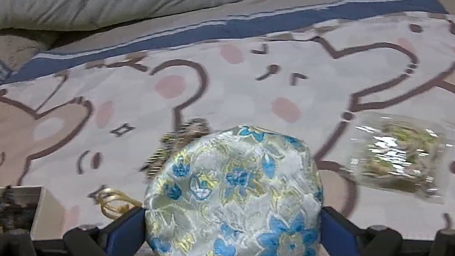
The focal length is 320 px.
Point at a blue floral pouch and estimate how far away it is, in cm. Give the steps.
Pixel: (233, 205)
Edge pixels: (144, 204), (319, 215)
Apparent size = √((319 - 144)² + (215 - 204)²) = 175 px
Actual size ≈ 7.3 cm
Distance from the camera = focal length × actual size / apparent size = 320 × 7.3 / 175 = 13.3 cm
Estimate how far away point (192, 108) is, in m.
0.424
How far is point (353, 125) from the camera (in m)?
0.359
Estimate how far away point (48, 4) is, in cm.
58.4
